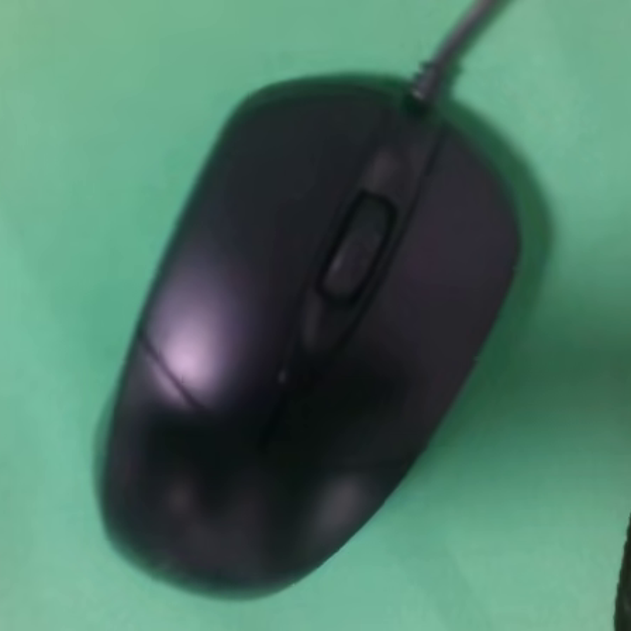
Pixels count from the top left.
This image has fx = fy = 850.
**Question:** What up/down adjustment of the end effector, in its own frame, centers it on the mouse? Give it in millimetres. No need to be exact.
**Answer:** 30 millimetres up

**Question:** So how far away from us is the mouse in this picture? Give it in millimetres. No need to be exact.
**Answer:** 145 millimetres

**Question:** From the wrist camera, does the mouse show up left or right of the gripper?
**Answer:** right

